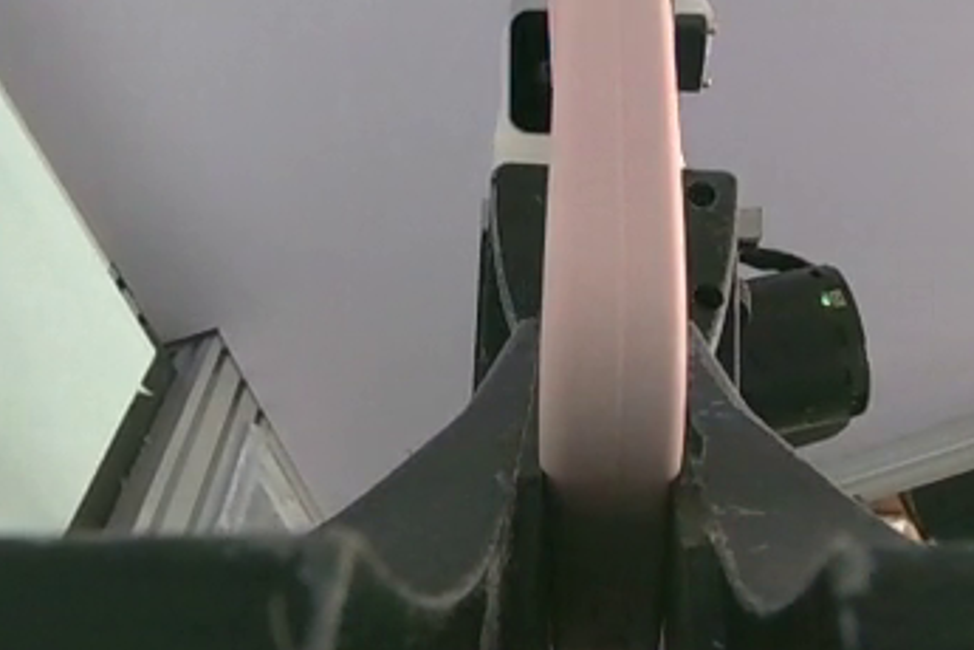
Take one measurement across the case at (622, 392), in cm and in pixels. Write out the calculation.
True size: about 1.2 cm
Edges: (541, 390), (684, 394)
Size in pixels = sqrt((684 - 541)^2 + (394 - 390)^2) = 143 px
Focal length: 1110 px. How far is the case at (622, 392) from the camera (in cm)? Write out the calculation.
Distance from the camera = focal length * true size / size in pixels = 1110 * 1.2 / 143 = 9.3 cm
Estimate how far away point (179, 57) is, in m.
0.710
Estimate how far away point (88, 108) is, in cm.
71.7
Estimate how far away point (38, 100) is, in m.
0.709
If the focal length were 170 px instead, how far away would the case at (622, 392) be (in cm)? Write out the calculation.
Distance from the camera = focal length * true size / size in pixels = 170 * 1.2 / 143 = 1.4 cm
